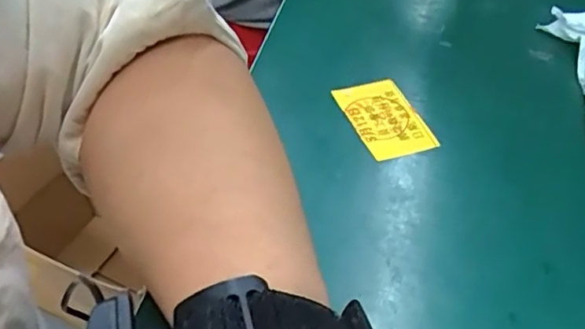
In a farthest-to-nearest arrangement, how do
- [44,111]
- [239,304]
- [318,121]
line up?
[318,121]
[44,111]
[239,304]

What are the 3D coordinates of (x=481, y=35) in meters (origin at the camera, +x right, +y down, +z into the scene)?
(0.150, -0.103, 0.461)

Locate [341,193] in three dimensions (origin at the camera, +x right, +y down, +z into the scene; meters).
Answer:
(0.026, 0.015, 0.309)

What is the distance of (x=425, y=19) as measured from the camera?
20.23 inches

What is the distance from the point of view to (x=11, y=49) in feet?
0.83

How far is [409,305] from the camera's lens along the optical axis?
0.27m

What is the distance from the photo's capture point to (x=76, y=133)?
29.1cm

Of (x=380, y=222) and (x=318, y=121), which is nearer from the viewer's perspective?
(x=380, y=222)

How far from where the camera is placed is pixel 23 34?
10.00 inches

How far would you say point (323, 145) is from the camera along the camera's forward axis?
33.4 cm

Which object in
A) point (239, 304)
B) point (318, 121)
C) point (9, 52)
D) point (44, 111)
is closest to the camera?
point (239, 304)

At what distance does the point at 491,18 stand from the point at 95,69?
0.31 metres

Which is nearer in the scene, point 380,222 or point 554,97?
point 380,222

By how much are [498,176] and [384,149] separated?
2.58 inches

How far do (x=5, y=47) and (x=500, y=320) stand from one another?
238 mm

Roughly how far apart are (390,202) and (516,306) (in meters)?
0.08

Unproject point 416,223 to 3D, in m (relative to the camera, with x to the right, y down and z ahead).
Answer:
(0.062, 0.029, 0.293)

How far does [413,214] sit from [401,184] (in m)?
0.02

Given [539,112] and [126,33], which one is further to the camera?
[539,112]

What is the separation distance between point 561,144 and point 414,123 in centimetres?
8.6

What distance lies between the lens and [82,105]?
0.936ft

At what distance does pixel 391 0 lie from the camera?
511 millimetres

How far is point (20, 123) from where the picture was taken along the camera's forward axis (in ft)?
0.91
